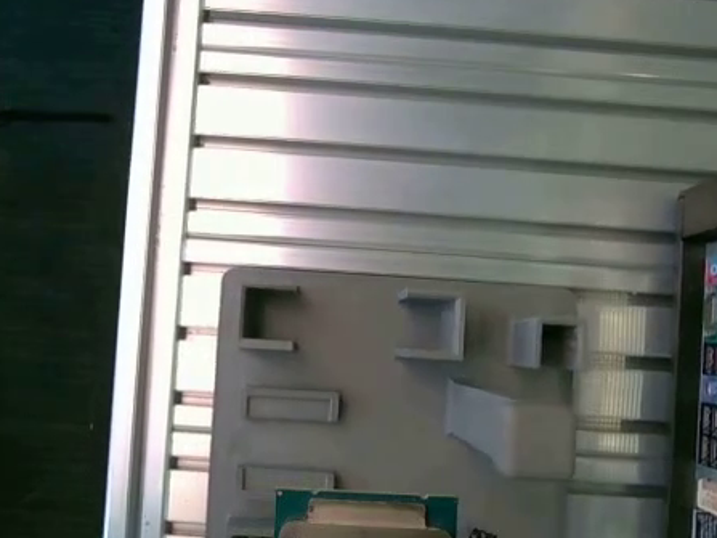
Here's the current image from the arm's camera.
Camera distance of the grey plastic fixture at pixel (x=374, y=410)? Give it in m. Roughly 0.381 m.
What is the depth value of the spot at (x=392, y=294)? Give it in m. Roughly 0.390 m.
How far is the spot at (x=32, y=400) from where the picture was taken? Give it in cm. Roughly 117.0 cm.
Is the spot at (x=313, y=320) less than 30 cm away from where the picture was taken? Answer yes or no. No.
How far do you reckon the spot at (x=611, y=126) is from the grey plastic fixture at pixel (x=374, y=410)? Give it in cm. Roughly 23.3 cm.
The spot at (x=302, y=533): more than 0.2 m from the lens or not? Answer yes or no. No.
